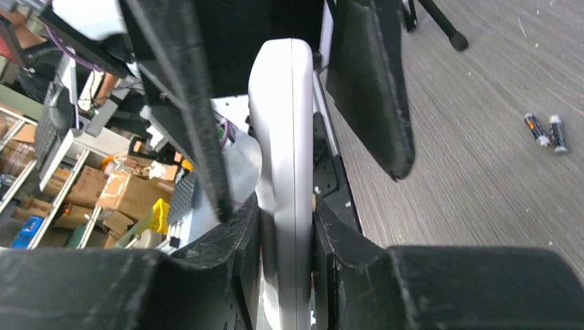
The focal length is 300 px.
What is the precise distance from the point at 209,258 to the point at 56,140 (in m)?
0.733

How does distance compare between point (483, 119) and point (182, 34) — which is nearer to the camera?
point (182, 34)

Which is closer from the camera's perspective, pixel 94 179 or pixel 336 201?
pixel 336 201

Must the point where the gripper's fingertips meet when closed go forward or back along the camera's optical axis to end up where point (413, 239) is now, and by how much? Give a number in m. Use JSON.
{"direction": "forward", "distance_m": 0.199}

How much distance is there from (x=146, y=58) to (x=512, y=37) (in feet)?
1.469

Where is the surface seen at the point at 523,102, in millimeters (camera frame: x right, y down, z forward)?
(259, -72, 333)

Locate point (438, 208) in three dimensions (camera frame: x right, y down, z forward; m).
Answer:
(0.168, 0.050, 0.345)

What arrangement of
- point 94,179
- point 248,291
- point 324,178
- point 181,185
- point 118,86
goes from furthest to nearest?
point 94,179
point 181,185
point 118,86
point 324,178
point 248,291

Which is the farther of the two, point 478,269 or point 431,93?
point 431,93

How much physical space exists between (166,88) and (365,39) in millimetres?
79

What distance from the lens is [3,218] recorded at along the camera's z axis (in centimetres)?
297.2

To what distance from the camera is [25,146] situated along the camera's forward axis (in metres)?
3.196

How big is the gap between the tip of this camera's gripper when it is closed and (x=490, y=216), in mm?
259

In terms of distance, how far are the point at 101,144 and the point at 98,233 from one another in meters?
1.175

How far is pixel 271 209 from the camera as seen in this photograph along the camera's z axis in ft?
0.322

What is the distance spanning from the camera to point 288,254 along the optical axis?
10.1 centimetres

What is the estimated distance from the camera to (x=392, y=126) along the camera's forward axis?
108 mm

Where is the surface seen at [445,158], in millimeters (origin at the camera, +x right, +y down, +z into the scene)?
(189, -9, 369)

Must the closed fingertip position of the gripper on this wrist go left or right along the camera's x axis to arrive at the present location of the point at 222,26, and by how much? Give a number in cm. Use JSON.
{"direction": "left", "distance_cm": 2.9}

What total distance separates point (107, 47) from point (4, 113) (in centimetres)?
402.6

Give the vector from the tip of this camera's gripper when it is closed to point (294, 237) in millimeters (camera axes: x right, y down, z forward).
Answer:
(3, 7, -49)

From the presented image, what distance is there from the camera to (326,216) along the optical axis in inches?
4.27

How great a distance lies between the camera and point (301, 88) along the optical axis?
3.48 inches

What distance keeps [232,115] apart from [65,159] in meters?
4.091

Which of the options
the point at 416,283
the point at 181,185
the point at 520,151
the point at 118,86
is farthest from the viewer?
the point at 181,185

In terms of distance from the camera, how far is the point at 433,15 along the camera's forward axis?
0.411m

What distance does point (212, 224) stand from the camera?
0.696 metres
